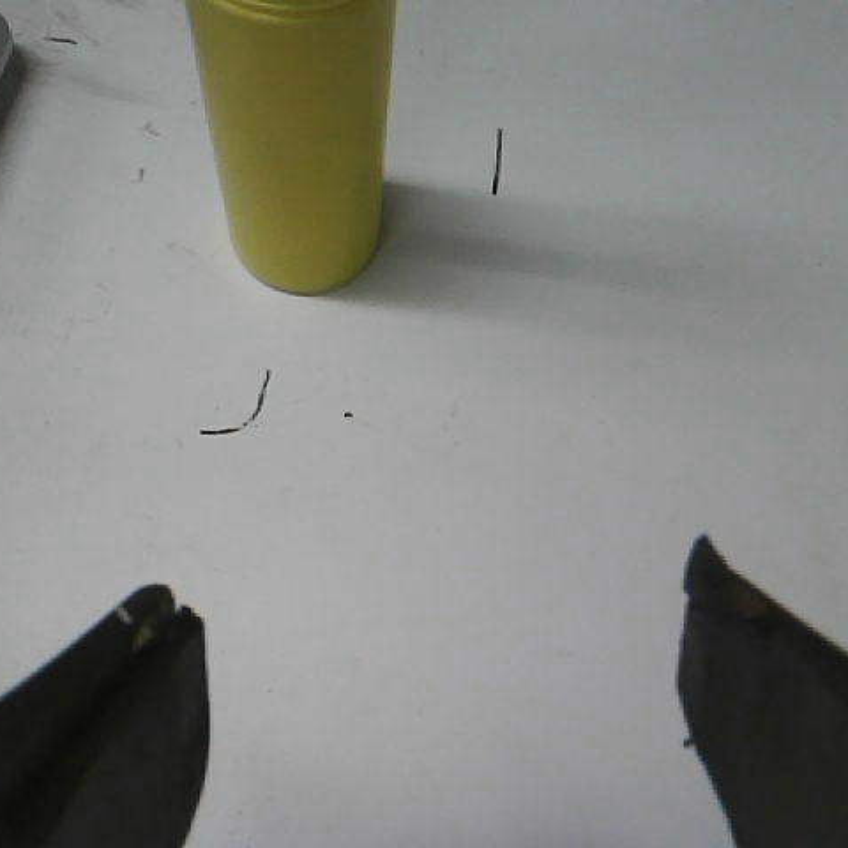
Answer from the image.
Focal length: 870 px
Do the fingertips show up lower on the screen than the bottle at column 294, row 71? Yes.
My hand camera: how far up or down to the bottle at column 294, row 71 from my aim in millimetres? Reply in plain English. Roughly 72 millimetres up.
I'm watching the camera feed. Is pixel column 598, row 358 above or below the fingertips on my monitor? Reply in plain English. Pixel column 598, row 358 appears above the fingertips in the image.
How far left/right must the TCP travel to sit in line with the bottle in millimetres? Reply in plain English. It's 41 millimetres left.
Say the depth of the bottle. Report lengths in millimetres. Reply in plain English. Maybe 254 millimetres.
